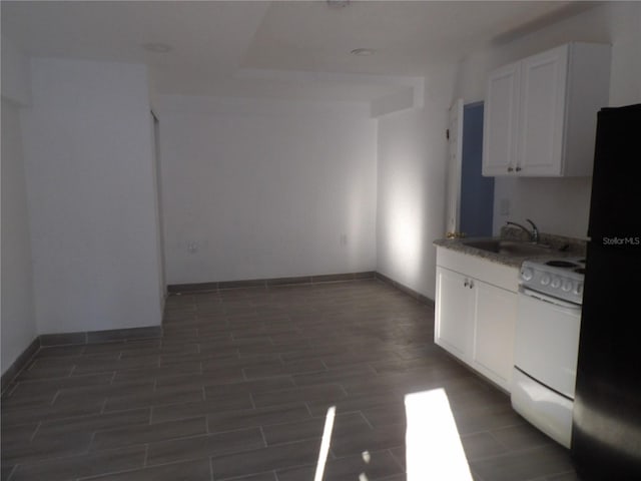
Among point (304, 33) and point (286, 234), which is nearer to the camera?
point (304, 33)

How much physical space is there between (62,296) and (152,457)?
84.6 inches

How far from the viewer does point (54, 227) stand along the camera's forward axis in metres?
3.87

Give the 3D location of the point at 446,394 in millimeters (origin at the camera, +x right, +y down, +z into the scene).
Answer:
(831, 1017, 3041)

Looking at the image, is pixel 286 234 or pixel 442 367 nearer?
pixel 442 367

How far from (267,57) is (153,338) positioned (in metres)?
2.70

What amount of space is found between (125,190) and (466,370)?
10.3ft

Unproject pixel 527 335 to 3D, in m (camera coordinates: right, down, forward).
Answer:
(1.17, 0.53, 2.59)

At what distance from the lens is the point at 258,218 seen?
19.6 ft

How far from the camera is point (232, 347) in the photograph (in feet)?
12.9

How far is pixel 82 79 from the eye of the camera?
148 inches

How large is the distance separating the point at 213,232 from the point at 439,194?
2.81 meters

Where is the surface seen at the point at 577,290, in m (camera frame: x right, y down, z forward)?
(1.26, 0.24, 2.26)

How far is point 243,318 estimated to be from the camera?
4734 mm

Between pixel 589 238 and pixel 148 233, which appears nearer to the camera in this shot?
pixel 589 238

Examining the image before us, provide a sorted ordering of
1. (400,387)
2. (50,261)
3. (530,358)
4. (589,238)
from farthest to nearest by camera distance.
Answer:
(50,261), (400,387), (530,358), (589,238)

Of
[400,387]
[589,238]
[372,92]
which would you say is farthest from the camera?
[372,92]

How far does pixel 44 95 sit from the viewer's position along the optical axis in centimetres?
371

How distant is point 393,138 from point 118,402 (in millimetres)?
4286

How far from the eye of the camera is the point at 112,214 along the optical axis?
3.98m

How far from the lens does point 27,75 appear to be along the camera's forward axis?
141 inches

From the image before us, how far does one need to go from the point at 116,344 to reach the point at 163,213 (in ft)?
6.62

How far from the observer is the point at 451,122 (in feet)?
13.9
